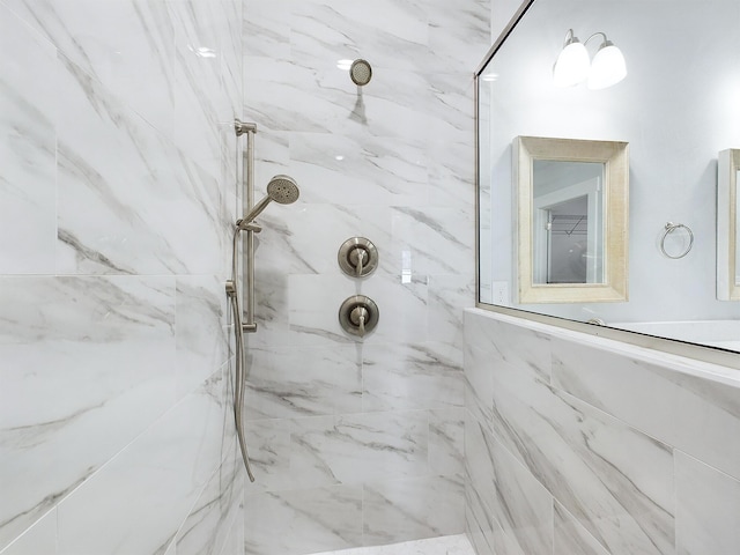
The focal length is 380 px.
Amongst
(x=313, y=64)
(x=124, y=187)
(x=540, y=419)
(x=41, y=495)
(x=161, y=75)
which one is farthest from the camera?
(x=313, y=64)

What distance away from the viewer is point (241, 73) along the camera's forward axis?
144 centimetres

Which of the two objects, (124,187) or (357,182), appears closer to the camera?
(124,187)

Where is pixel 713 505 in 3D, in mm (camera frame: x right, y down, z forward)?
(495, 328, 551)

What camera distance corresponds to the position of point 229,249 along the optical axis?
130 centimetres

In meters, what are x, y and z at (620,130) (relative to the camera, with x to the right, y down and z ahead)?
(0.57, -0.34, 0.87)

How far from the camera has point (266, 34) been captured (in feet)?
4.88

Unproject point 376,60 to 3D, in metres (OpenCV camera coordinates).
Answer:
(0.03, -0.88, 1.56)

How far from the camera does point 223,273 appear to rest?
122 centimetres

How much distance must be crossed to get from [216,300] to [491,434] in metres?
1.02

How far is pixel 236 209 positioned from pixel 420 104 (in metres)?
0.86

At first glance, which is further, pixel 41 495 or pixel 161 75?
pixel 161 75

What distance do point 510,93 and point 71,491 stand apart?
1.56 metres

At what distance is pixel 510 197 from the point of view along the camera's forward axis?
1399 mm

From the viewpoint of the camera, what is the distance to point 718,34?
65 cm

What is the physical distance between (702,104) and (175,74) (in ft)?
3.37

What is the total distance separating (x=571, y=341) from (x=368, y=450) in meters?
0.99

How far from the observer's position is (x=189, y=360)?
89cm

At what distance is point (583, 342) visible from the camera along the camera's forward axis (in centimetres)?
84

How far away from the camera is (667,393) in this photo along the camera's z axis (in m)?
0.63

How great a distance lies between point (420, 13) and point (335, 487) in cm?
197

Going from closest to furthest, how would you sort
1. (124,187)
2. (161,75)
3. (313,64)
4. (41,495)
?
1. (41,495)
2. (124,187)
3. (161,75)
4. (313,64)

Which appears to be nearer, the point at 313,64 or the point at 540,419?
the point at 540,419
